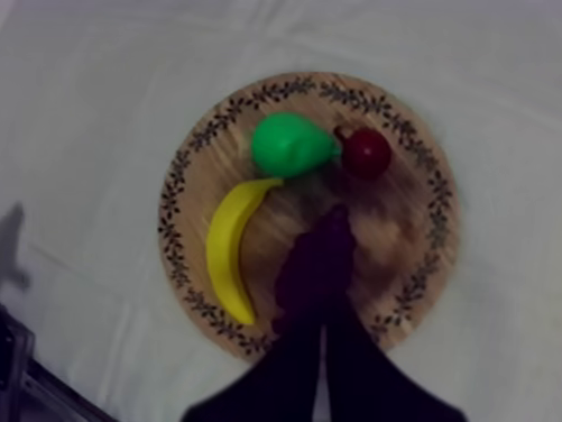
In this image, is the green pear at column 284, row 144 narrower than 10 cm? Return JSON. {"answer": true}
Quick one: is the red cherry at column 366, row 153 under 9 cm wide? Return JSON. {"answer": true}
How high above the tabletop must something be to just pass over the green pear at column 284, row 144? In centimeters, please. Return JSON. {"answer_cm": 6.3}
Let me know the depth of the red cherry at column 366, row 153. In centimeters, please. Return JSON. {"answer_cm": 38.9}
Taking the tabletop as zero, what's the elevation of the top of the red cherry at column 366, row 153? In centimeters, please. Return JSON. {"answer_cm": 4.7}
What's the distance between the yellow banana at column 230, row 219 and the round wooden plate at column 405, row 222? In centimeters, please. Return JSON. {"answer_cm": 16.7}
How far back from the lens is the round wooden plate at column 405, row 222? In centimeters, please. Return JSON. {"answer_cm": 41.6}
